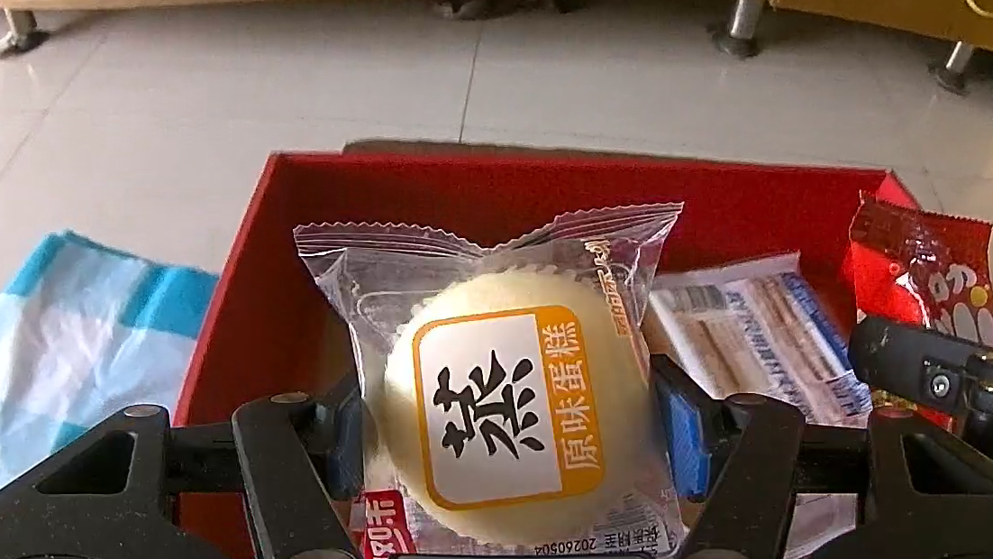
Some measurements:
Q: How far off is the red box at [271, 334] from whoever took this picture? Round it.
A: About 23 centimetres
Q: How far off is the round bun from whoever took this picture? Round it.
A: About 12 centimetres
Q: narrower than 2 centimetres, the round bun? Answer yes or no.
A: No
